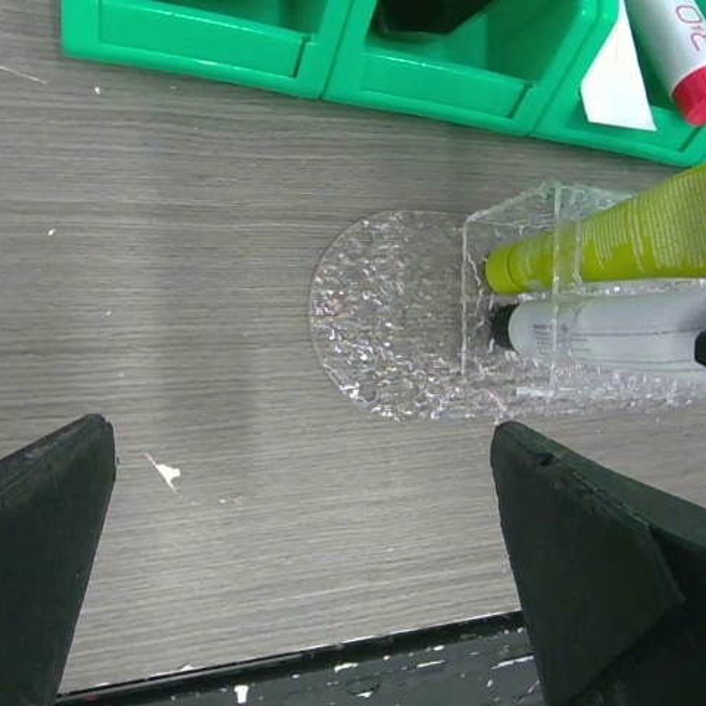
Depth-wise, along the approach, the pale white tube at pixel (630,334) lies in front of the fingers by 96 millimetres.
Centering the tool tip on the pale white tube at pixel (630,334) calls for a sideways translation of 136 millimetres to the right.
